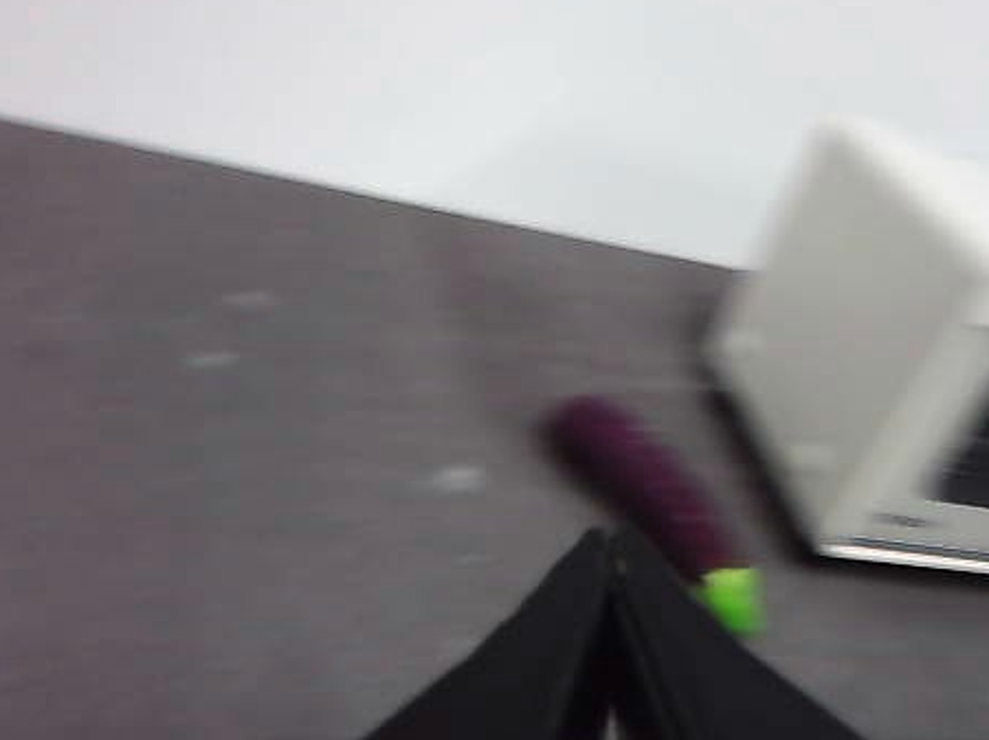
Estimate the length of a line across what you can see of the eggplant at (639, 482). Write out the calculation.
Actual size ≈ 15.2 cm
Opposite edges: (559, 404), (763, 601)
Size in the image = sqrt((763 - 559)^2 + (601 - 404)^2) = 284 px
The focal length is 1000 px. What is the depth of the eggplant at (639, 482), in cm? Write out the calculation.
Depth = focal length * actual size / size in the image = 1000 * 15.2 / 284 = 53.5 cm
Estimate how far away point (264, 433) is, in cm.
49.0
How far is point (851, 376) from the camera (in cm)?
52.6
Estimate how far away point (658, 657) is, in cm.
9.3
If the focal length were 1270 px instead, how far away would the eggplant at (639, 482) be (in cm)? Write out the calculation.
Depth = focal length * actual size / size in the image = 1270 * 15.2 / 284 = 68.0 cm
